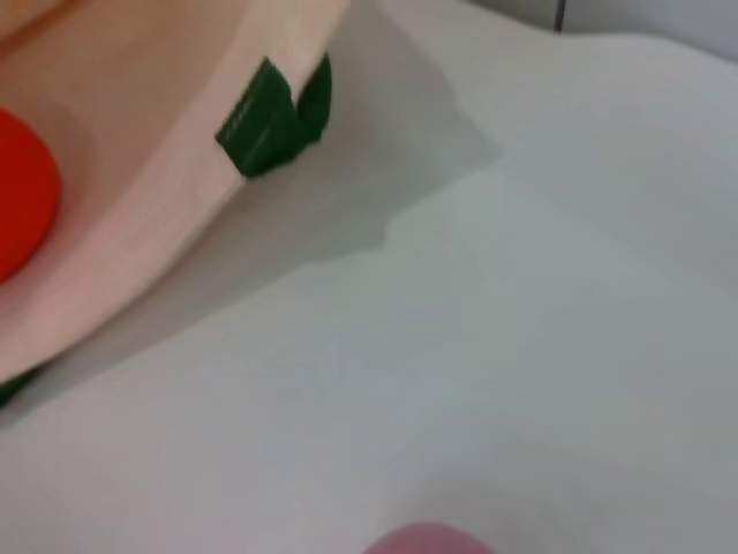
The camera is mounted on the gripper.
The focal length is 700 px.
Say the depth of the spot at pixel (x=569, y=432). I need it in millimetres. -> About 256 millimetres.
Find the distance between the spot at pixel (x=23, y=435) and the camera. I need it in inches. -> About 11.1 inches.
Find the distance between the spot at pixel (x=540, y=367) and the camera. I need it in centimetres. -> About 26.9 centimetres.
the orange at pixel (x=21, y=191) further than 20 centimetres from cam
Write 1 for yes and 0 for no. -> 1
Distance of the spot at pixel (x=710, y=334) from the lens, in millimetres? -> About 267 millimetres.
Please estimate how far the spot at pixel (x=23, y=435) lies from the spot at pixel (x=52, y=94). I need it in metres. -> About 0.176 metres.
